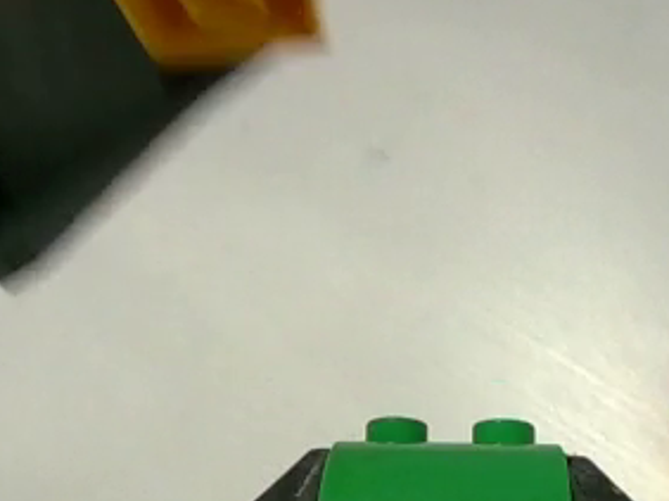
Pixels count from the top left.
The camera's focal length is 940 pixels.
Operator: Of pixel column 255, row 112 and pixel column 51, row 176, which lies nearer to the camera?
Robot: pixel column 51, row 176
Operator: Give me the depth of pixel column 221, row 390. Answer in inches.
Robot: 18.7
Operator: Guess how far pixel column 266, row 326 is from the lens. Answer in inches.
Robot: 19.0
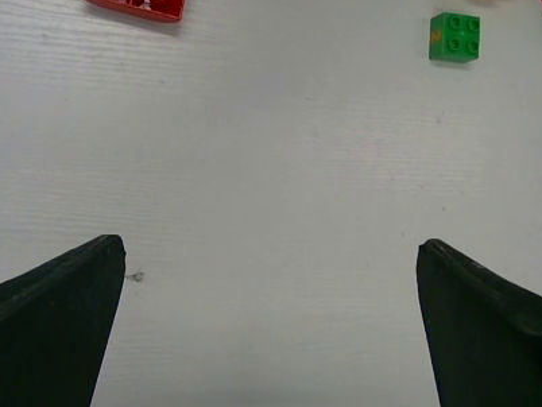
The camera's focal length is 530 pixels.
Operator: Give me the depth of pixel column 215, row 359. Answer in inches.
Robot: 14.5
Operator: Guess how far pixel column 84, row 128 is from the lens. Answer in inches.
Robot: 13.3
